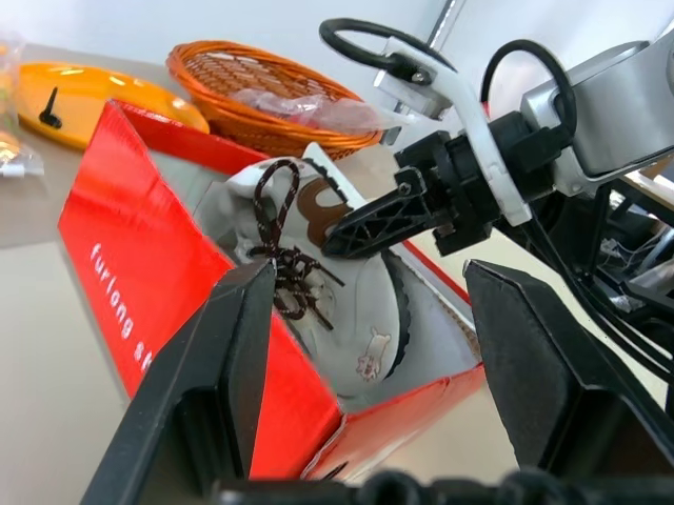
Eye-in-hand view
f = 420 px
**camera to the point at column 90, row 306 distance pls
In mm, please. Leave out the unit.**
233

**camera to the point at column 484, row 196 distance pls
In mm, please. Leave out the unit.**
201

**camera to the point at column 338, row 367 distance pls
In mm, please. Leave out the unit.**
215

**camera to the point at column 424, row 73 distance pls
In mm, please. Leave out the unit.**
184

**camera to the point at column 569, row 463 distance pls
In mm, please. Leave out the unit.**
65

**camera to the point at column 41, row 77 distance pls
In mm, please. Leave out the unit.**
409

